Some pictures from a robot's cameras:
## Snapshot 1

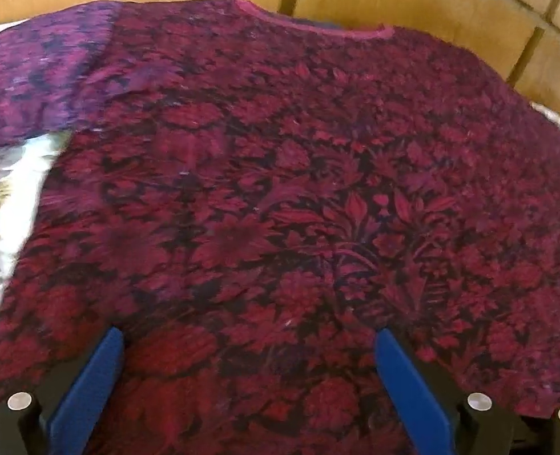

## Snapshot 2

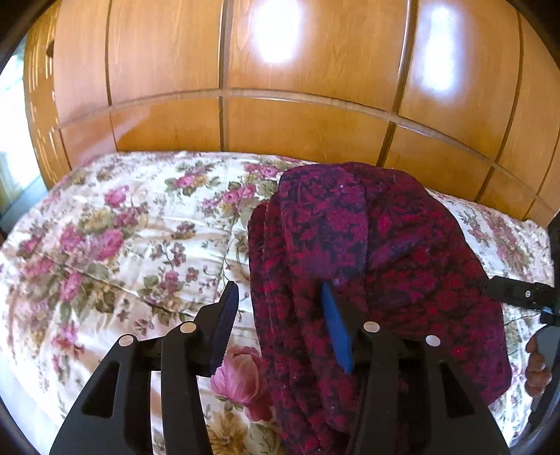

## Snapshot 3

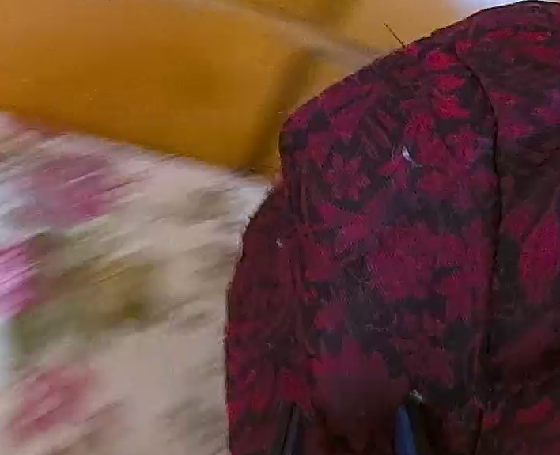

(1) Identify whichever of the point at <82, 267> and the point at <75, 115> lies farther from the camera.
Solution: The point at <75, 115>
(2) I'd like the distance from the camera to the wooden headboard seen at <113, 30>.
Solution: 389 millimetres
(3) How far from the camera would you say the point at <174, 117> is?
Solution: 448 millimetres
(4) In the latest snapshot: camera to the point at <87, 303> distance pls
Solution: 261 millimetres
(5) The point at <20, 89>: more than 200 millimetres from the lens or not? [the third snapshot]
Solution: Yes
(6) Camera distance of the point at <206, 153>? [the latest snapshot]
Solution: 474 millimetres
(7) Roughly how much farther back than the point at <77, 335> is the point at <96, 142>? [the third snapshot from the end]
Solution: 50 millimetres
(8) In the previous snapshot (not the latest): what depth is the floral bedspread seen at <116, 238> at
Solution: 245 millimetres
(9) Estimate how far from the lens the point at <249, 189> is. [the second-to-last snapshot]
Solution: 343 millimetres
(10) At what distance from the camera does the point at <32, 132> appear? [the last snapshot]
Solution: 383 millimetres
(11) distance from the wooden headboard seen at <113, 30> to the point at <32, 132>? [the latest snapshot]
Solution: 111 millimetres
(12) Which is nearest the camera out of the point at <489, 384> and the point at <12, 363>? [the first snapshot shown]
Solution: The point at <12, 363>
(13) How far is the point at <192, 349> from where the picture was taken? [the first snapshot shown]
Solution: 102 millimetres
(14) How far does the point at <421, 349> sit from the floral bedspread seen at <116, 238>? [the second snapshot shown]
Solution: 346 millimetres
